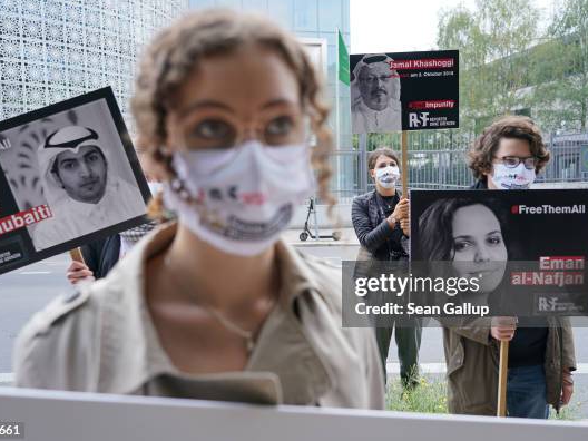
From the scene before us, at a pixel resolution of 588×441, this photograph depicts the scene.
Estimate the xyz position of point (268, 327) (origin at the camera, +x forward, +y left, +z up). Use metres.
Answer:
(1.10, 0.04, -0.19)

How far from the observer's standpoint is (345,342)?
120 cm

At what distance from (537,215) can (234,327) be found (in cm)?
124

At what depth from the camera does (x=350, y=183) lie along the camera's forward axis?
1434cm

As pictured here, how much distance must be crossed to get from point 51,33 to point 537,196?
13.1 feet

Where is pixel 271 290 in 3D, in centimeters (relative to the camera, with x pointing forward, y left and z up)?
(116, 4, -13)

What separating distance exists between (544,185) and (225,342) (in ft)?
49.0

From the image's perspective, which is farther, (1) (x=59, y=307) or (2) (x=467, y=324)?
(2) (x=467, y=324)

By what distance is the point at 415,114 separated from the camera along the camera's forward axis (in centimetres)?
305

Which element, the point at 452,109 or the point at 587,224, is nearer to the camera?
the point at 587,224

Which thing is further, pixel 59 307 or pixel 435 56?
pixel 435 56

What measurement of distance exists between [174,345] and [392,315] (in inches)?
49.1

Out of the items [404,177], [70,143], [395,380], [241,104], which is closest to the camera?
[241,104]

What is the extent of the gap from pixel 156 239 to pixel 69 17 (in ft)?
10.2

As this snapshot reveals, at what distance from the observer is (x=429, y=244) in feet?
6.72

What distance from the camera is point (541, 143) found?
2.68 metres

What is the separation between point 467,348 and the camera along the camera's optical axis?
2532 millimetres

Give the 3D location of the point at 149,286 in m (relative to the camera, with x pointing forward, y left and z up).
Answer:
(1.12, 0.27, -0.12)

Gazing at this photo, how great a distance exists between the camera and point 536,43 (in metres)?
19.3

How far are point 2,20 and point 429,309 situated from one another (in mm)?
5021

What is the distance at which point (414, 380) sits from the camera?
429 centimetres

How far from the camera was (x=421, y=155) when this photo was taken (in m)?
13.6

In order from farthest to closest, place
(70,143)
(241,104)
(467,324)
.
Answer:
(467,324) → (70,143) → (241,104)
